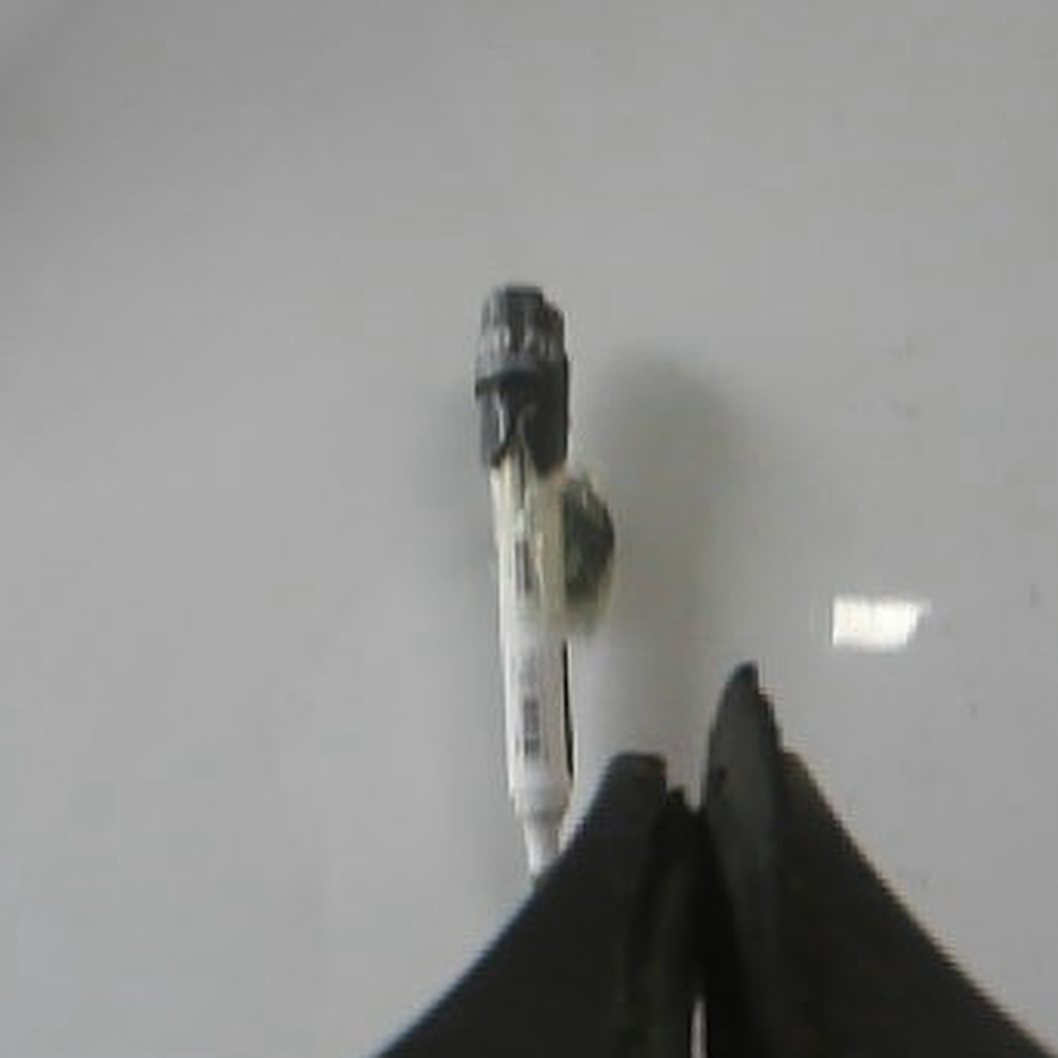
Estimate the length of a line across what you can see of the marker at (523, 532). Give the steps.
Actual size: about 12.5 cm
Edge pixels: (522, 288), (526, 846)
Size in pixels = sqrt((526 - 522)^2 + (846 - 288)^2) = 558 px
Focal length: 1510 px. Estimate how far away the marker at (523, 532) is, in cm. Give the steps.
Distance = focal length * actual size / size in pixels = 1510 * 12.5 / 558 = 33.8 cm
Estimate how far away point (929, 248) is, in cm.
37.2
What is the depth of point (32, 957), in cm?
34.8
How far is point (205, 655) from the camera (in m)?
0.358
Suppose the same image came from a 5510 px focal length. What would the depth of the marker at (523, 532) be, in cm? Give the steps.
Distance = focal length * actual size / size in pixels = 5510 * 12.5 / 558 = 123.4 cm
